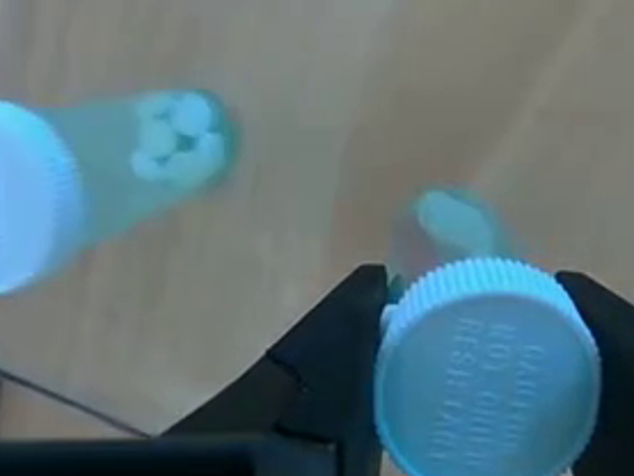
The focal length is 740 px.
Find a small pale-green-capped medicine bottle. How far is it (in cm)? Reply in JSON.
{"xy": [486, 383], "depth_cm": 8.2}
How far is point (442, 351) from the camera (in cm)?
8.2
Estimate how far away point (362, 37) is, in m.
0.14
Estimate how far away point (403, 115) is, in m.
0.15
